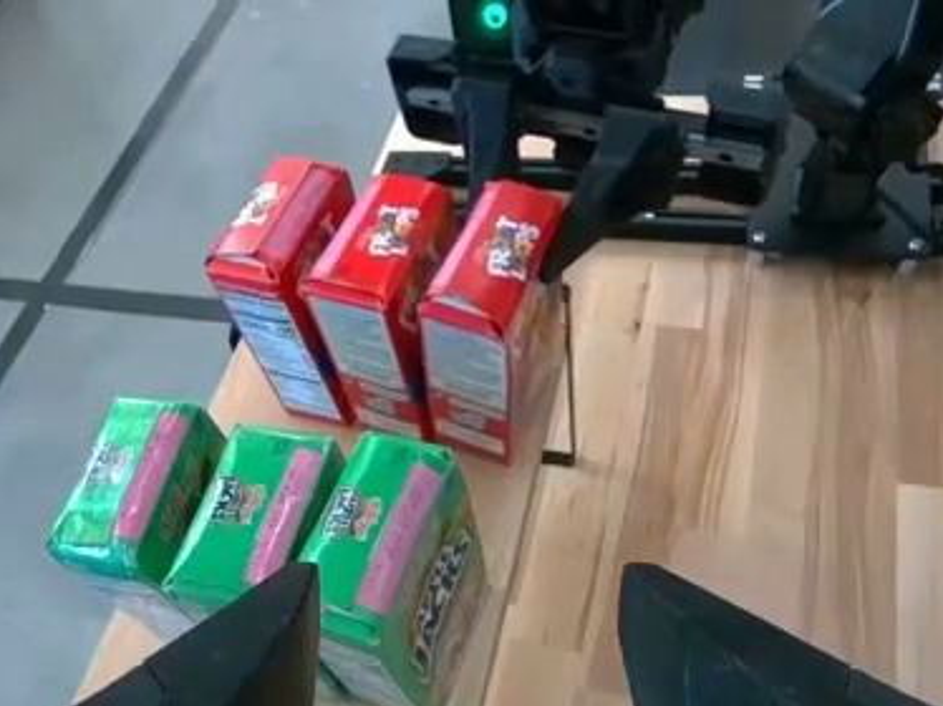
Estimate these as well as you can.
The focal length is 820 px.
Figure out whether the red box @ [281, 230] lies left or right of the hand. -> That's left.
Say the depth of the red box @ [281, 230]. Report lengths in m. -> It's roughly 0.366 metres from the lens.
Exercise: find the lateral displacement from the fingertips to the green cereal box @ [392, 545]. Report lengths in m. -> 0.015 metres left, approximately.
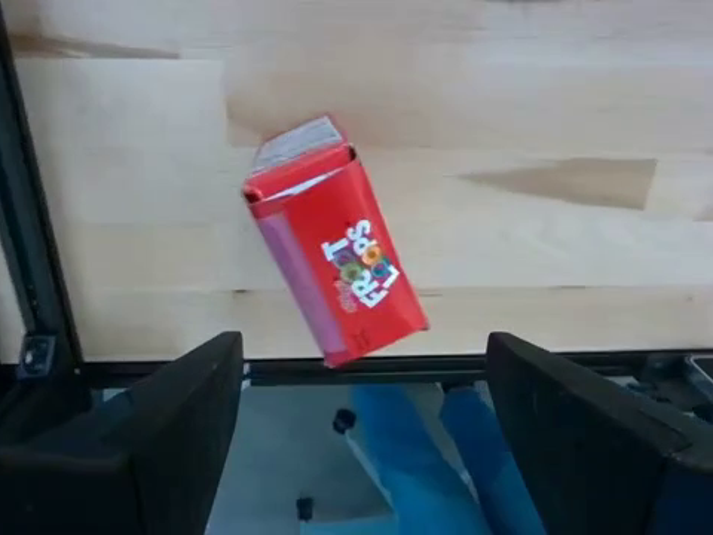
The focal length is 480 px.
Figure out whether the red box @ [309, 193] lies left or right of the hand. -> That's left.
Say the depth of the red box. Report lengths in m. -> It's roughly 0.151 metres from the lens.
